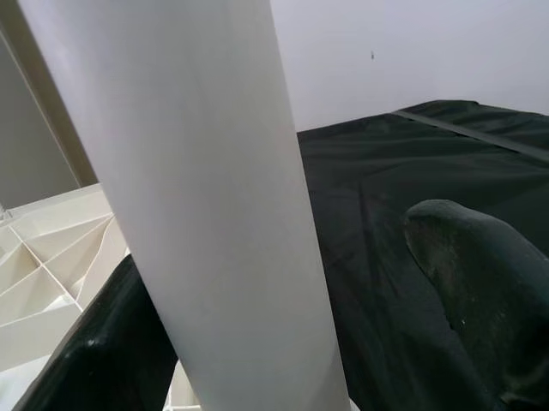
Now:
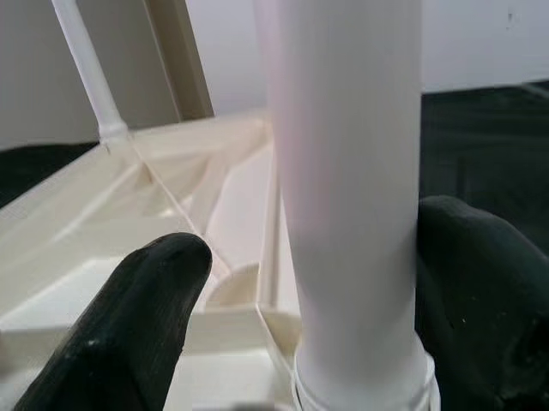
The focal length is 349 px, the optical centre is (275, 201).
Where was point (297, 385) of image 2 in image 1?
out of view
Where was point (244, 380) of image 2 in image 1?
out of view
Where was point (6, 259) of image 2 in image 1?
out of view
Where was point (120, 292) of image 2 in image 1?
on the gripper
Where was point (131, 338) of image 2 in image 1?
on the gripper
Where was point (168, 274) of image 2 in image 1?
on the gripper
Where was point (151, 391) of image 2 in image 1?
on the gripper
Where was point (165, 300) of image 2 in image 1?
on the gripper
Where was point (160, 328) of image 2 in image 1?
on the gripper
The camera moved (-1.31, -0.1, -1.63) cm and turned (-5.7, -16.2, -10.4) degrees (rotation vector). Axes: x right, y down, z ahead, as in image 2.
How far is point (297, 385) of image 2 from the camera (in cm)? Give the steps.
Same point in image 1: out of view, so can't triangulate
Depth ≈ 11.1 cm
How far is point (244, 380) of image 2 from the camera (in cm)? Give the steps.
Same point in image 1: out of view, so can't triangulate
Depth ≈ 15.3 cm
